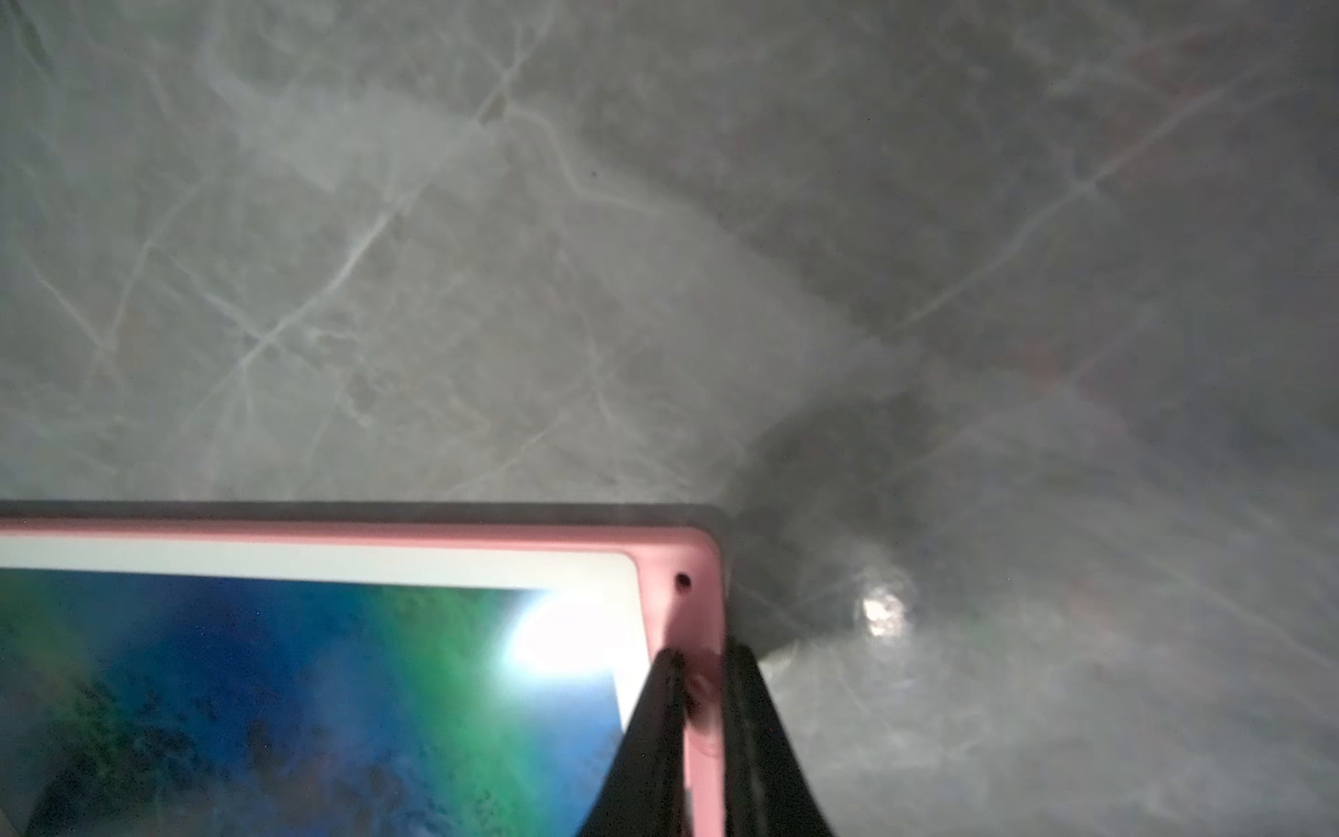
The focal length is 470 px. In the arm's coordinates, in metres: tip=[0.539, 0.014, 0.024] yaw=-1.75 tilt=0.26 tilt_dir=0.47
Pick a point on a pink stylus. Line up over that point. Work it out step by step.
Pink stylus: pixel (706, 732)
Going straight down, the gripper lands at: (678, 680)
Error right in the picture ≈ 0.005 m
Error up in the picture ≈ -0.012 m
Picture right, in the arm's axes = (cos(yaw), sin(yaw)) = (cos(-1.75), sin(-1.75)) = (-0.178, -0.984)
Picture up, in the arm's axes = (-sin(yaw), cos(yaw)) = (0.984, -0.178)
Move = error right × picture right + error up × picture up = 0.005 × (-0.178, -0.984) + (-0.012) × (0.984, -0.178) = (-0.013, -0.003) m
New position = tip + move = (0.539, 0.014) + (-0.013, -0.003) = (0.526, 0.011) m
Distance to move = √((-0.013)² + (-0.003)²) = 0.013 m
Lined up before the move (within 0.02 m)? 0.013 < 0.02, so yes
